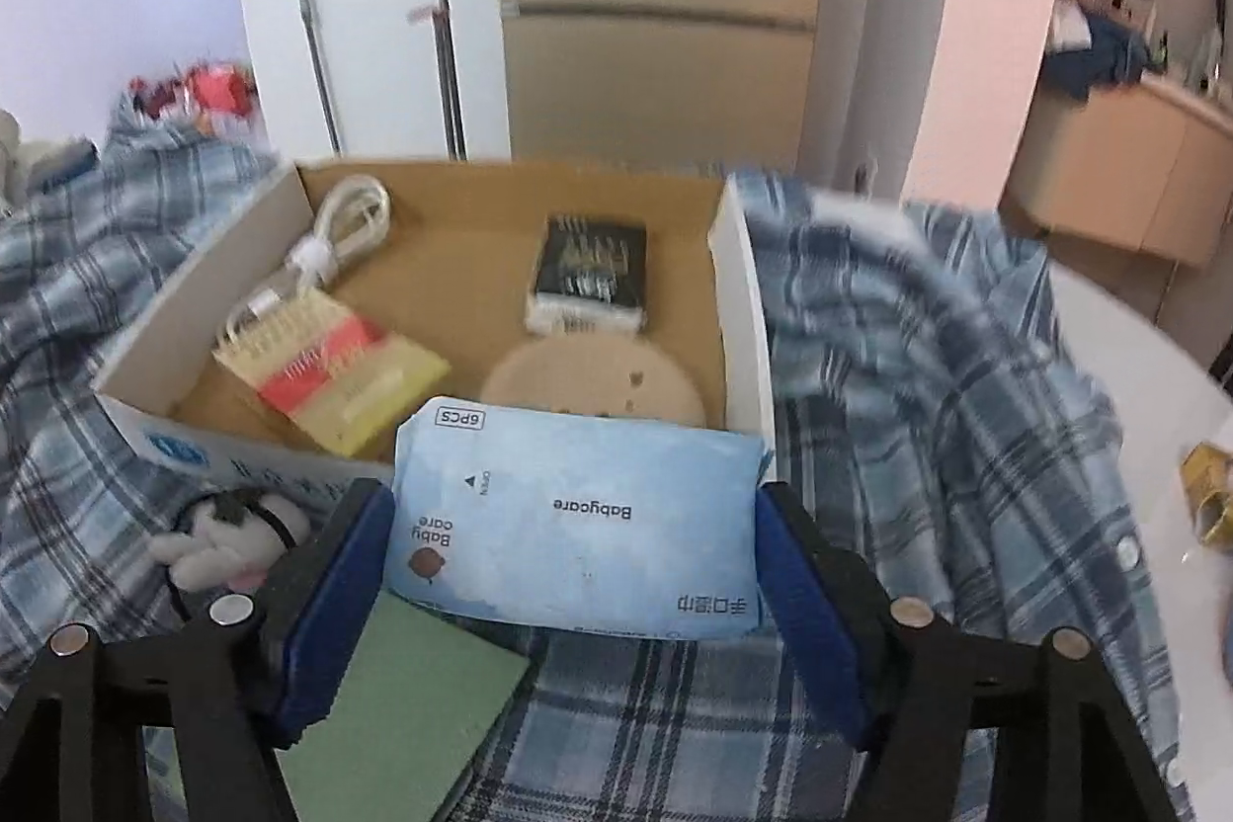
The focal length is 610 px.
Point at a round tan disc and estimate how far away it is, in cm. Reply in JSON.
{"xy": [614, 376], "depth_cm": 21.9}
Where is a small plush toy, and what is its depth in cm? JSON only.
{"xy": [240, 533], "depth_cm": 15.9}
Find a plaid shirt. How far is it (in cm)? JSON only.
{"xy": [657, 795], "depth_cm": 12.3}
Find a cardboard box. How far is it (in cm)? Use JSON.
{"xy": [449, 279], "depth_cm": 28.6}
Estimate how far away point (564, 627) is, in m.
0.103
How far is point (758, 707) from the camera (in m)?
0.142
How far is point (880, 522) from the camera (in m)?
0.186
